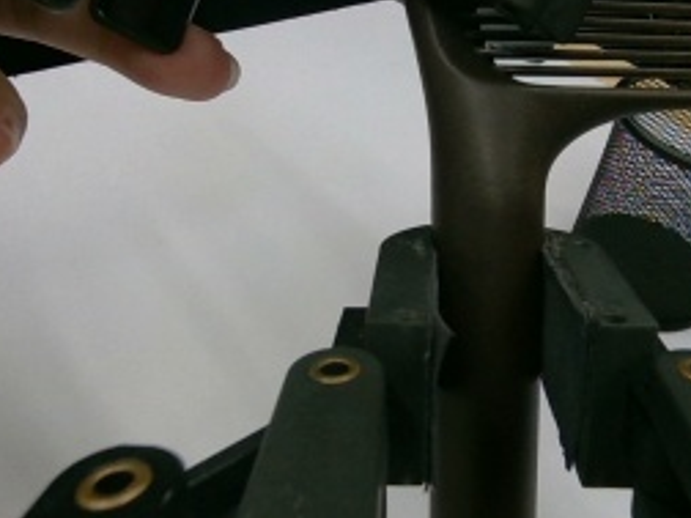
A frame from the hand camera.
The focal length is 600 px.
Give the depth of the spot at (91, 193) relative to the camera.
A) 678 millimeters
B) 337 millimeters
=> B)
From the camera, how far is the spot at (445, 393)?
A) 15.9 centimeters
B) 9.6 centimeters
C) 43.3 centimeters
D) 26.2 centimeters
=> B)
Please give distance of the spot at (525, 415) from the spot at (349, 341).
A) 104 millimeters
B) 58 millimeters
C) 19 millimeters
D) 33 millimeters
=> D)
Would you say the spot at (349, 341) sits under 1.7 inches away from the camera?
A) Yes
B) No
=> B)
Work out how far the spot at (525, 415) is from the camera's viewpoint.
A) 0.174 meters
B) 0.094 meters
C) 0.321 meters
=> B)
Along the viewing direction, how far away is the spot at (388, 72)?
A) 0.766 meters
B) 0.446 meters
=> B)
